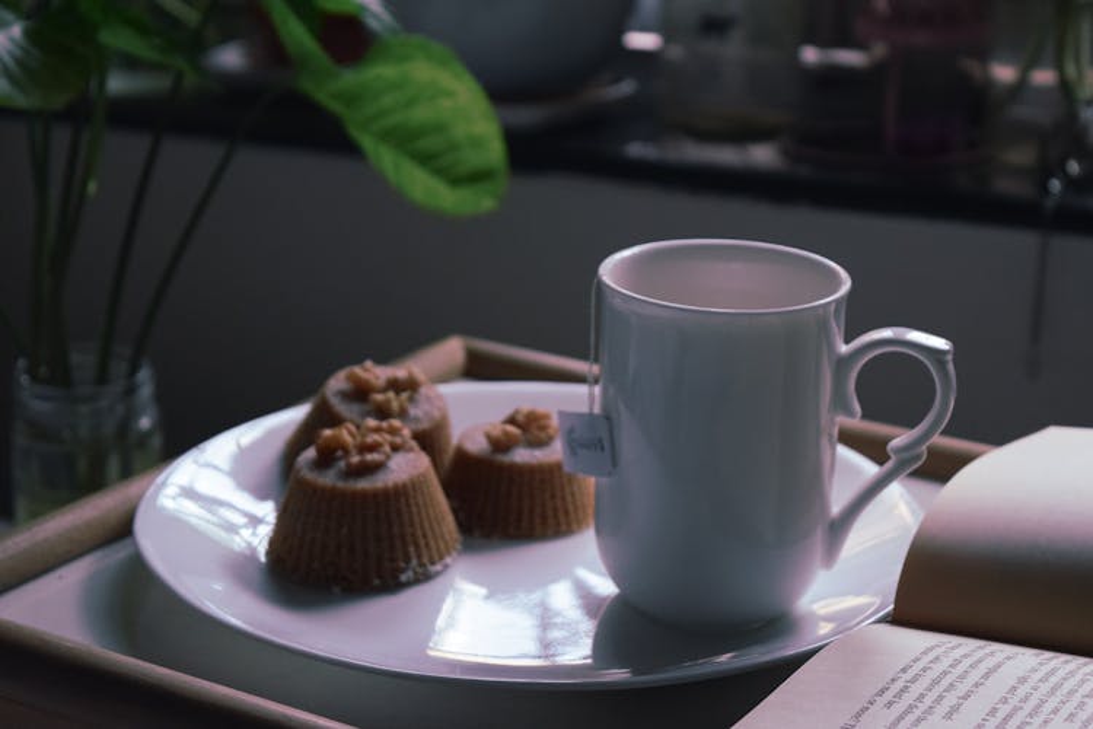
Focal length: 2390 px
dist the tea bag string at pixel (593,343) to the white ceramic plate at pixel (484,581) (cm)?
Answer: 8.9 centimeters.
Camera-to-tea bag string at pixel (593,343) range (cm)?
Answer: 78.2 centimeters.
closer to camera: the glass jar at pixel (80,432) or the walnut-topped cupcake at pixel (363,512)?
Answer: The walnut-topped cupcake.
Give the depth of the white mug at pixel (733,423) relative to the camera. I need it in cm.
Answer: 72.9 centimeters.
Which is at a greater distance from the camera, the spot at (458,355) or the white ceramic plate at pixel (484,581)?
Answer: The spot at (458,355).
